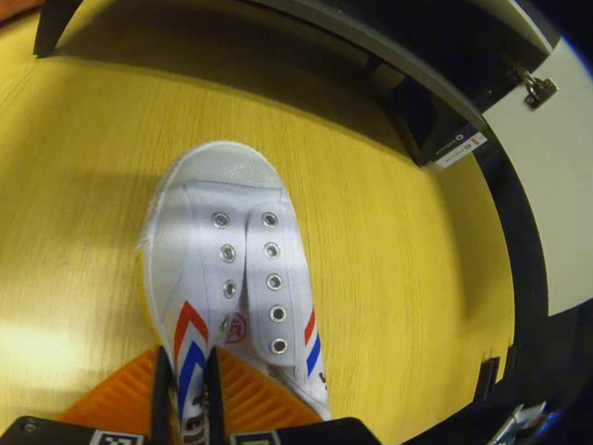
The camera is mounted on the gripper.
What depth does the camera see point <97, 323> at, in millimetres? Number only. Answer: 120
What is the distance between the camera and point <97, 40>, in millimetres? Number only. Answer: 198
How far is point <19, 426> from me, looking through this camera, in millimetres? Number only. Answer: 37
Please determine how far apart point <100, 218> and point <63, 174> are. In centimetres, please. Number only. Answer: 4.3
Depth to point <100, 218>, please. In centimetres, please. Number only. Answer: 14.2
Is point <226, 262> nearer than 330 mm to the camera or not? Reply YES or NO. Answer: YES
